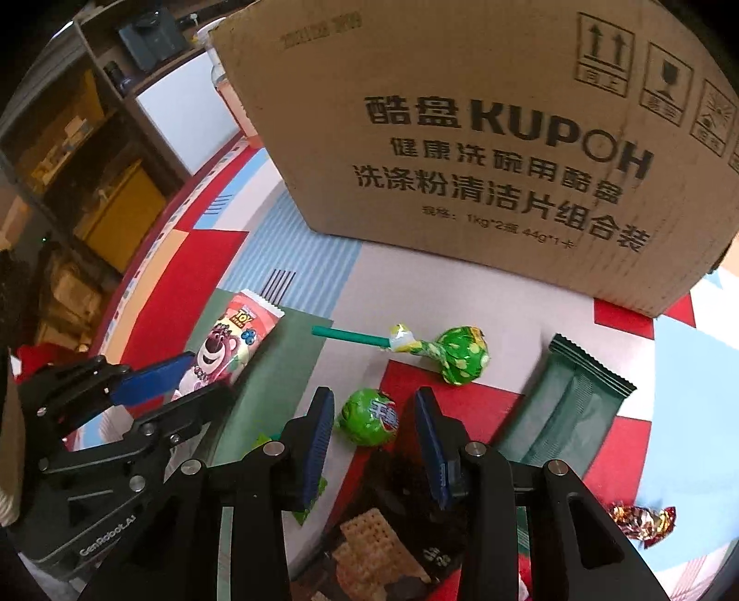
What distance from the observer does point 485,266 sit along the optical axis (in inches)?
5.83

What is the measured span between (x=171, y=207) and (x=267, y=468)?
383 millimetres

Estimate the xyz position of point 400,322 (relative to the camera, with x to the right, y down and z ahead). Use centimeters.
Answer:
(1.4, 0.2, 14.7)

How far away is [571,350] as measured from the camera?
107 mm

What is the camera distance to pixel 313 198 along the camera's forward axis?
0.148 metres

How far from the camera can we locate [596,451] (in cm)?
8.6

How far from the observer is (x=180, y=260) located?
8.95 inches

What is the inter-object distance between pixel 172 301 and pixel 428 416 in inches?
8.98

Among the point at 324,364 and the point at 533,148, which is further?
the point at 324,364

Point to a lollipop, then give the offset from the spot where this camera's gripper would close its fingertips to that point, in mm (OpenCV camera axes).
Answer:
(369, 416), offset (-3, 2, -23)

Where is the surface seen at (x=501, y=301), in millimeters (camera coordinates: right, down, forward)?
(66, -9, 138)

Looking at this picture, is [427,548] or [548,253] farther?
[548,253]

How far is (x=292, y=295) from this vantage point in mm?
171

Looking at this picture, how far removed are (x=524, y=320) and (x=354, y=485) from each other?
0.379 feet

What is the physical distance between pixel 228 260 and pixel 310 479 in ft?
0.623

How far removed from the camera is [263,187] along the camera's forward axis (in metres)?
0.243

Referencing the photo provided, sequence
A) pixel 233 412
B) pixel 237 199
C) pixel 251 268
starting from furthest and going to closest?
pixel 237 199 → pixel 251 268 → pixel 233 412

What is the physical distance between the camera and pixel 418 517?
0.090 m
